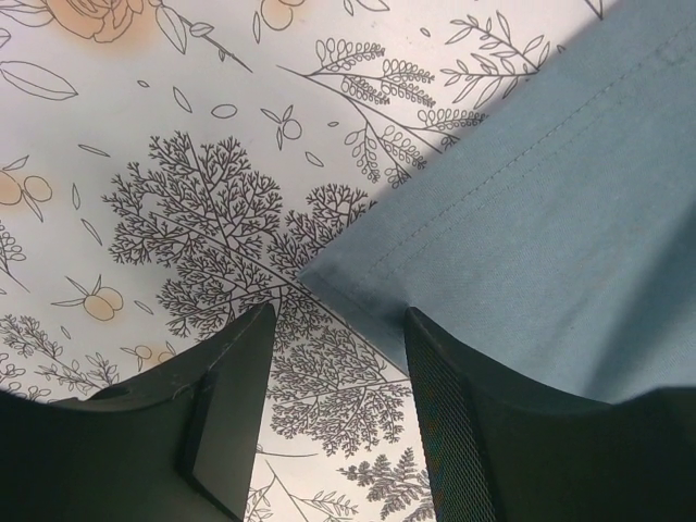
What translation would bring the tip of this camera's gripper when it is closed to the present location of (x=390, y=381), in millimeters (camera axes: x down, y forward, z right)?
(27, 16, 21)

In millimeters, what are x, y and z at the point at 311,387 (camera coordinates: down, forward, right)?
(48, 166, -11)

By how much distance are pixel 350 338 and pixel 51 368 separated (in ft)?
0.38

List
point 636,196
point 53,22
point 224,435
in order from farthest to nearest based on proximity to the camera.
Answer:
point 636,196
point 53,22
point 224,435

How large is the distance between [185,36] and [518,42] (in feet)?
0.30

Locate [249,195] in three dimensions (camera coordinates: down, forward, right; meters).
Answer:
(-0.022, 0.134, -0.028)

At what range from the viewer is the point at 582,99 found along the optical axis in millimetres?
123

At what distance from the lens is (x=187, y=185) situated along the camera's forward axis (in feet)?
0.43

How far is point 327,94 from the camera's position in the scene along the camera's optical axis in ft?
0.40

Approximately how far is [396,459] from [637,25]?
174 millimetres

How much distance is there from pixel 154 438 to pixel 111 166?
0.325 ft

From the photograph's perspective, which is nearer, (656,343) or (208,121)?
(208,121)

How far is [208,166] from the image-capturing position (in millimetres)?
130

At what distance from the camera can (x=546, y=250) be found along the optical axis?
0.468ft

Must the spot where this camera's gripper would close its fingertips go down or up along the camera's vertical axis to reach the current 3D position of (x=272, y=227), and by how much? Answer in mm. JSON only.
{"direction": "up", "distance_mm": 30}

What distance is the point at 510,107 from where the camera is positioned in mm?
124

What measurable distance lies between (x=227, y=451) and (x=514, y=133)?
11.7 cm

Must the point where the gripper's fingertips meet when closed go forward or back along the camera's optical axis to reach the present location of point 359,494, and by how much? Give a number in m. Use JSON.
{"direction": "forward", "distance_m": 0.043}

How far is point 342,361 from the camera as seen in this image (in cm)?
16.1

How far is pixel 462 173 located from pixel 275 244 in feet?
0.21

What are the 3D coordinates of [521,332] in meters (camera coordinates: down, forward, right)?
(0.025, 0.156, 0.067)

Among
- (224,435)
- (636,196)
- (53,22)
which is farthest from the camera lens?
(636,196)

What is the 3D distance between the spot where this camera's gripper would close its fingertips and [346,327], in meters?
0.008

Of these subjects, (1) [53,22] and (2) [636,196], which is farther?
(2) [636,196]

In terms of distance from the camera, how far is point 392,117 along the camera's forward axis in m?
0.12

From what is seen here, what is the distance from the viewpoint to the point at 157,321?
152 mm
